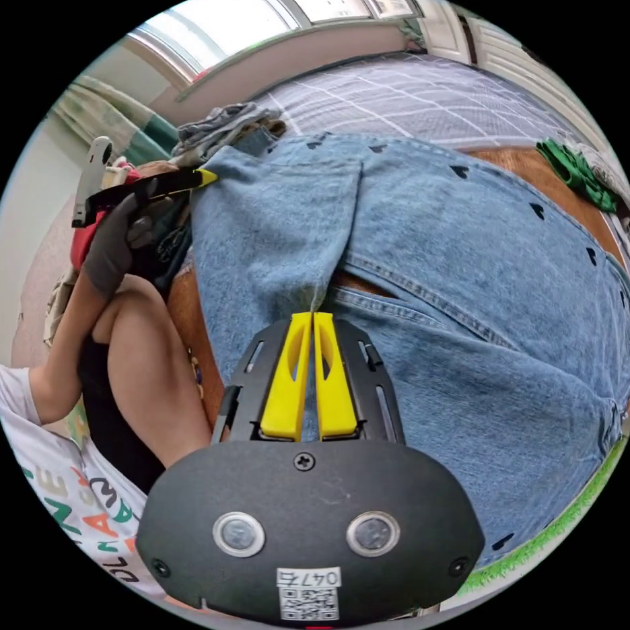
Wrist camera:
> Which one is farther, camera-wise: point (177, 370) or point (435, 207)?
point (177, 370)
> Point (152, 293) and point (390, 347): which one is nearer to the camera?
point (390, 347)
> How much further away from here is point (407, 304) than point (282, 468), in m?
0.147 metres
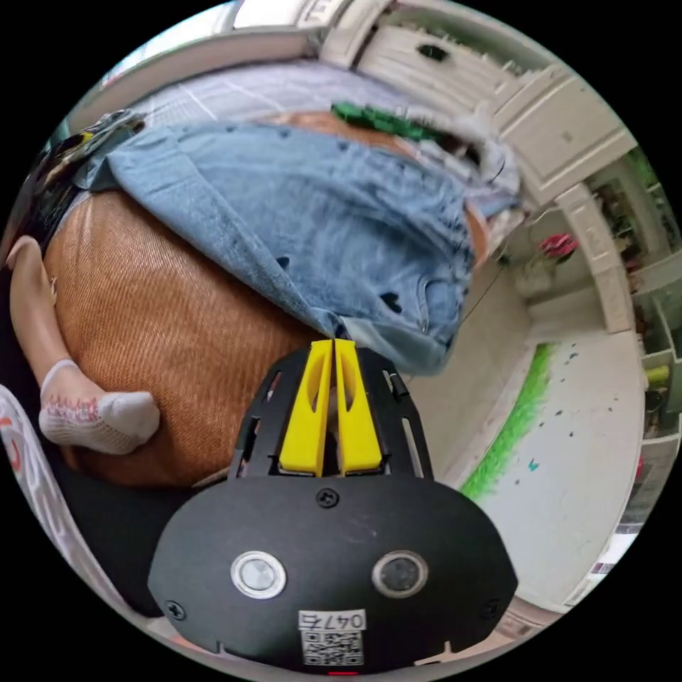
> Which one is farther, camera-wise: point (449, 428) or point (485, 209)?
point (449, 428)
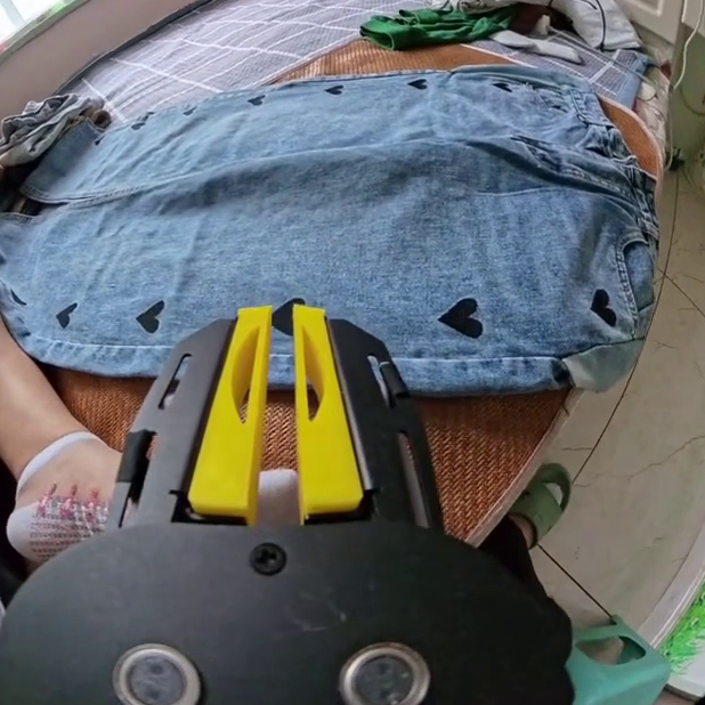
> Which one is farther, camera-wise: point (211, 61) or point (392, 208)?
point (211, 61)
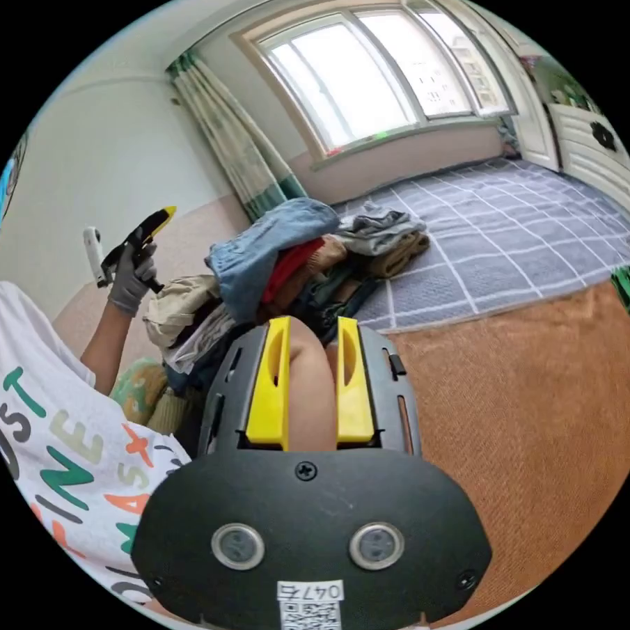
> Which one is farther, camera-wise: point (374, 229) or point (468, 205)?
point (468, 205)
